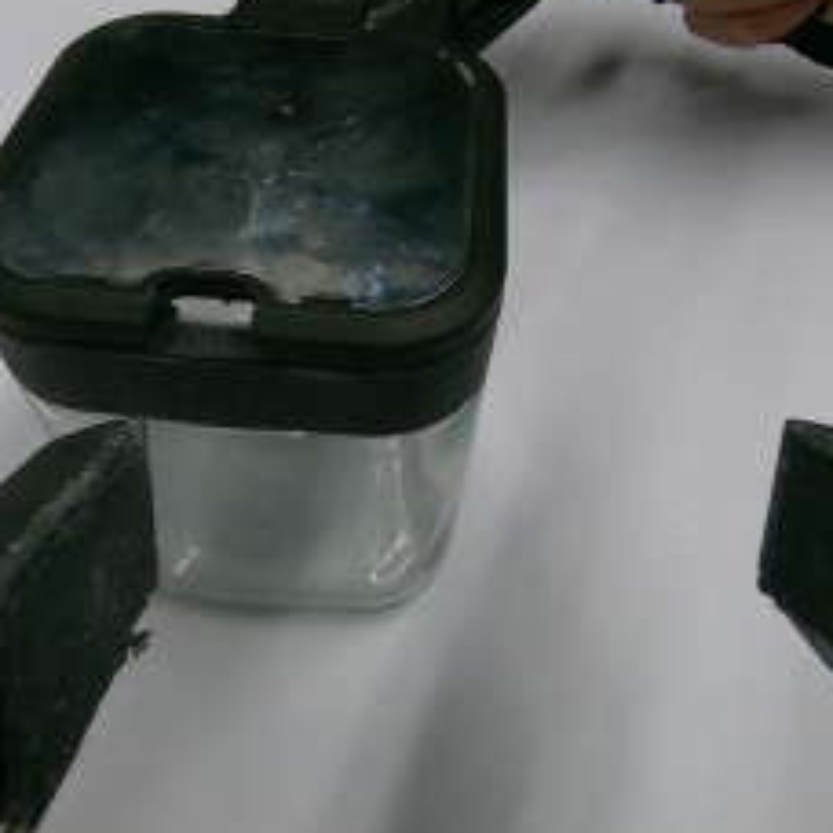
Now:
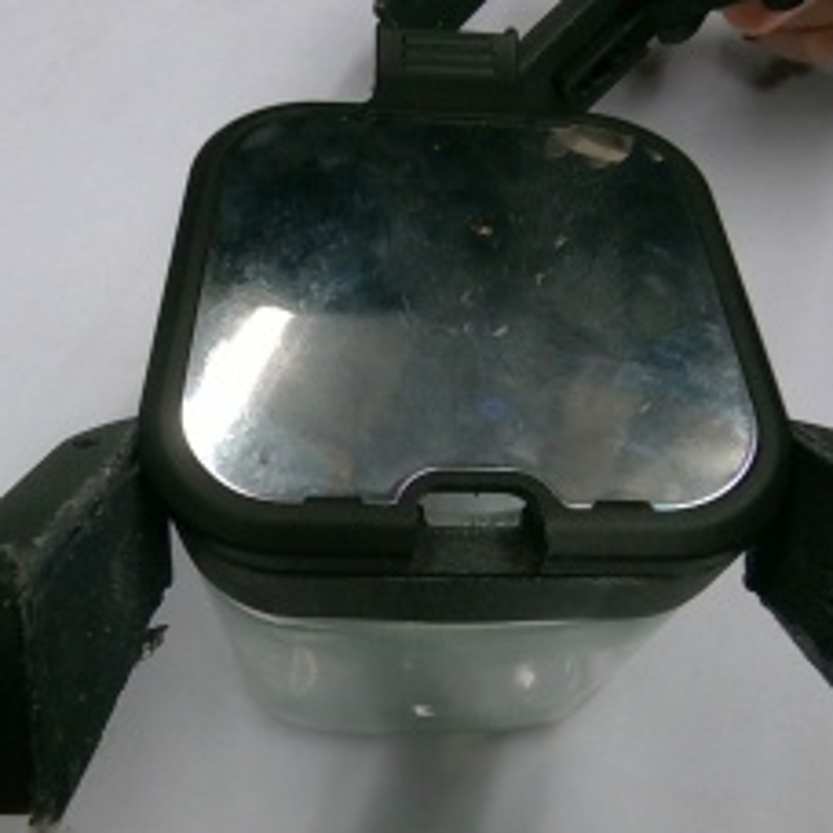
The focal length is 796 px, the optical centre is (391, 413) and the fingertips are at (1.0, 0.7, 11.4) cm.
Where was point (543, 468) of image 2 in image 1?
[269, 272]
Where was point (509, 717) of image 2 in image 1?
[360, 594]
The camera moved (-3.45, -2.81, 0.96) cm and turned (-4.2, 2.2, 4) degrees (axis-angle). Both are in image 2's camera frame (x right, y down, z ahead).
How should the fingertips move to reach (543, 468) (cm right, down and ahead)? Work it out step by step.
Match in image 1: (269, 272)
Lens distortion: small
Corrected for the turn = (269, 272) rotated by (4.2, -2.2, -4) degrees = (224, 220)
Shift in x = 224 - 543 = -319 px
Pixels from centre = 224 - 391 = -167 px
Depth = (focal length * move right - pixels from centre * move ahead) / shift = (796 * (-3.45) - (-167) * 0.96) / (-319) = (-2746.2 - (-160.32)) / (-319) = -2585.88 / (-319) = 8.1 cm
Right of the camera = (x - centre x) * depth / focal length = (543 - 391) * 8.1 / 796 = 1.5 cm
Down from the camera = (y - centre y) * depth / focal length = (468 - 413) * 8.1 / 796 = 0.6 cm
From the fingertips = (right, down, depth) - fingertips = (1.5, 0.6, 8.1) - (1.0, 0.7, 11.4) = (0.5, -0.1, -3.3) cm
Between the fingers? maybe
